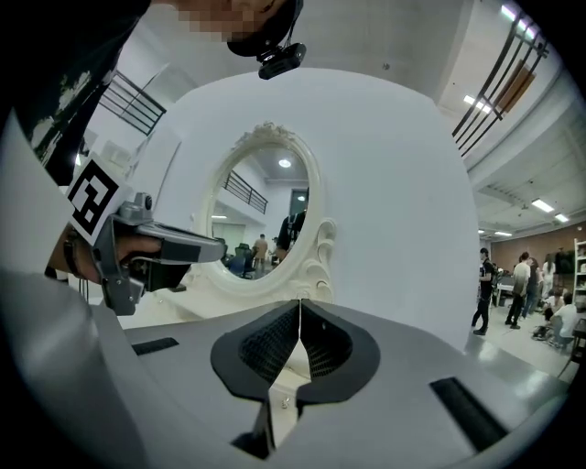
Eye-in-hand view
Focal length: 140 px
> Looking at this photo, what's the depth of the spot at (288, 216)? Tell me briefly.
The spot at (288, 216) sits 467 mm from the camera.
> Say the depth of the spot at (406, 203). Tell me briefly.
The distance from the camera to the spot at (406, 203) is 362 mm.
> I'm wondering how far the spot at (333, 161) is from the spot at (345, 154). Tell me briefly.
The distance separating the spot at (345, 154) and the spot at (333, 161) is roughly 54 mm.
